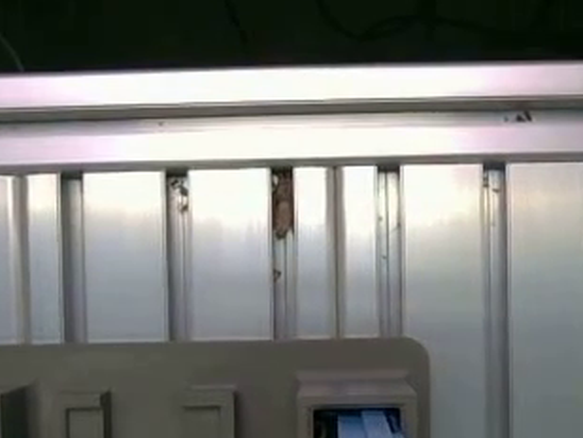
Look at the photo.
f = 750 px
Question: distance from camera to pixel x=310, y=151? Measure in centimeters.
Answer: 28.7 cm

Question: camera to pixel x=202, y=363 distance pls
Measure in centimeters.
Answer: 27.3 cm

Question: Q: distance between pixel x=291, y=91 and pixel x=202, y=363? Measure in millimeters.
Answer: 107 mm

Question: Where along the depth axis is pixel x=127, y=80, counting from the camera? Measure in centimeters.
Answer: 29.2 cm

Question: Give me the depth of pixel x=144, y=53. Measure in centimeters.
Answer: 116.4 cm

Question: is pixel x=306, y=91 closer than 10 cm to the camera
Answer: no

